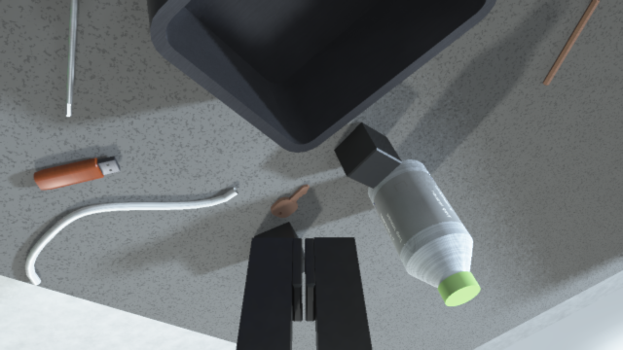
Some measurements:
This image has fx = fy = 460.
the plug @ (75, 172) distance from the key @ (288, 203) ... 17.5 centimetres
depth at the point at (362, 206) ... 45.8 centimetres
distance from the screwdriver @ (71, 56) to the cube @ (367, 156) ... 21.0 centimetres
range to the screwdriver @ (71, 56) ... 25.6 centimetres
the cube @ (367, 156) camera range ... 35.6 centimetres
the bottle @ (425, 231) z-depth ... 37.3 centimetres
